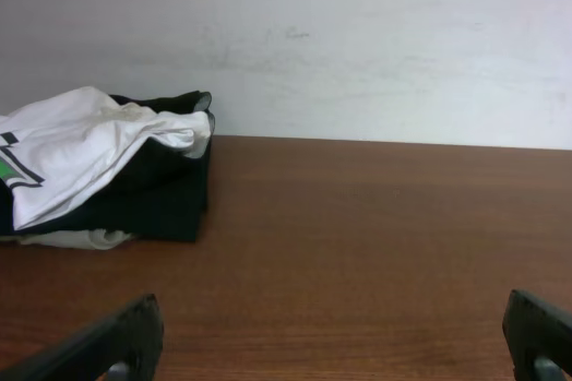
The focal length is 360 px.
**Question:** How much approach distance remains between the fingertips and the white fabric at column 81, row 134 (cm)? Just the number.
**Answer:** 28.7

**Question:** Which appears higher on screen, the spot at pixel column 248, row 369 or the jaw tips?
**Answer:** the jaw tips

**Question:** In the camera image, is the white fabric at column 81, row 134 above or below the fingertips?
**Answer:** above

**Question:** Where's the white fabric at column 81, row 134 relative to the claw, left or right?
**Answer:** left

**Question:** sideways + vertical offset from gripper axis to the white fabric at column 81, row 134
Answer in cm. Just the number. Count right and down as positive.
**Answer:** (-27.1, 4.4)

